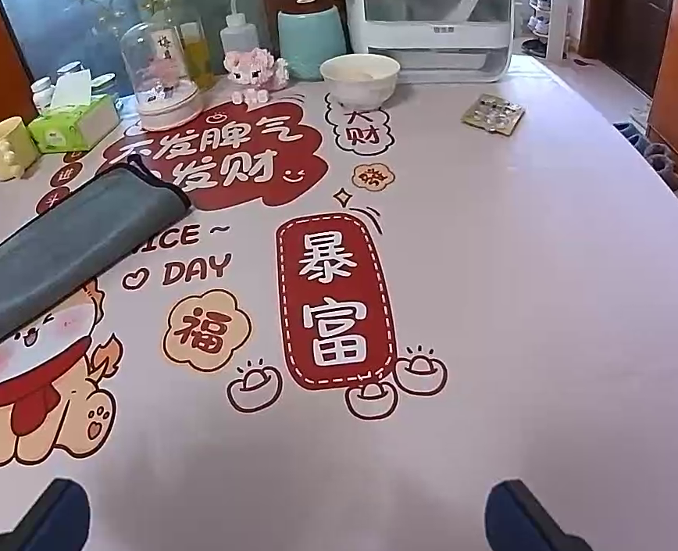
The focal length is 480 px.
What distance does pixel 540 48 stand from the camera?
114.07 inches

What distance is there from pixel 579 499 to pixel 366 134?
0.51m

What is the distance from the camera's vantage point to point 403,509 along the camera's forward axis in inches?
11.81

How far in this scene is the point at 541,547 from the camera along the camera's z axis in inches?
3.10

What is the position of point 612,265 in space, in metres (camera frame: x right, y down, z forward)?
(0.291, -0.020, 0.449)

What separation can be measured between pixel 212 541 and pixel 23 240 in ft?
1.56

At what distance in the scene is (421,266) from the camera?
18.01 inches

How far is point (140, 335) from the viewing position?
1.372 feet

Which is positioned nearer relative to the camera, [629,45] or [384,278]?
[384,278]

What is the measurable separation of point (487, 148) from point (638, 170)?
0.748 ft

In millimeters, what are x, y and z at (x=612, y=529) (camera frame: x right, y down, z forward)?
(209, 175, 273)

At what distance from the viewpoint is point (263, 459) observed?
0.33 m

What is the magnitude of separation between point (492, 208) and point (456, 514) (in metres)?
0.34

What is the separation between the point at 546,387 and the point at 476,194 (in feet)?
0.82

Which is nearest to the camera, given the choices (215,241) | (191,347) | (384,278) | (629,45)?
(191,347)

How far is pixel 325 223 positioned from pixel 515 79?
0.52 meters

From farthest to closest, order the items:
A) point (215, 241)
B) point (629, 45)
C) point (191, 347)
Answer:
point (629, 45), point (215, 241), point (191, 347)

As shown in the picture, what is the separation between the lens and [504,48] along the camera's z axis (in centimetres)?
70.1

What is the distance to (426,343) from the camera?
396mm

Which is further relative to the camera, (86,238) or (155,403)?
(86,238)

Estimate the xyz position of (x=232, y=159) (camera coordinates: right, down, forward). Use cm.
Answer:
(-13.9, -15.9, 61.8)

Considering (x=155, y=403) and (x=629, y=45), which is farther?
(x=629, y=45)

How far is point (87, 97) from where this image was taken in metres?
0.67
